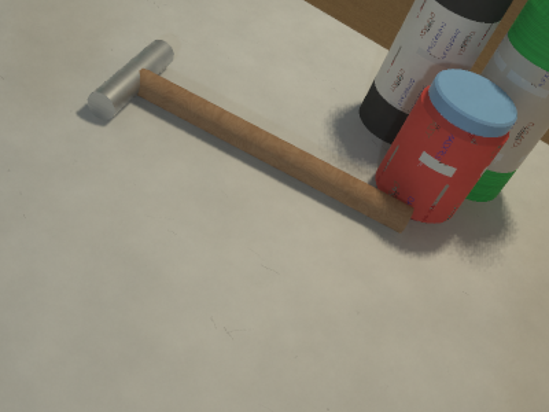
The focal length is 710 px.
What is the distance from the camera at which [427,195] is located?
0.618m

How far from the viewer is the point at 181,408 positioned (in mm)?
449

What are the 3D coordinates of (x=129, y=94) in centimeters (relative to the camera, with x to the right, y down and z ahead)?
(-12.6, -9.7, 61.0)

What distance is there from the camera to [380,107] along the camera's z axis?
0.701 m

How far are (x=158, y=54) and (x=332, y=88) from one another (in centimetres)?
19.7

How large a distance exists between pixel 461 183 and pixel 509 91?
9.1cm

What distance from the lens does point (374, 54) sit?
83.1cm

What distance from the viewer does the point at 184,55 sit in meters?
0.708

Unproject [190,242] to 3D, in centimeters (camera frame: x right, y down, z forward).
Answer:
(-6.4, 2.7, 54.3)

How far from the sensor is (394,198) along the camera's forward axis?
0.619 m

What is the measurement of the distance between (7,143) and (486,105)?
38.4 cm

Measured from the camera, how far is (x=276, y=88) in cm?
72.0

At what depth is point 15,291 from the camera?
46.5 centimetres

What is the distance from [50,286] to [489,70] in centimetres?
41.2
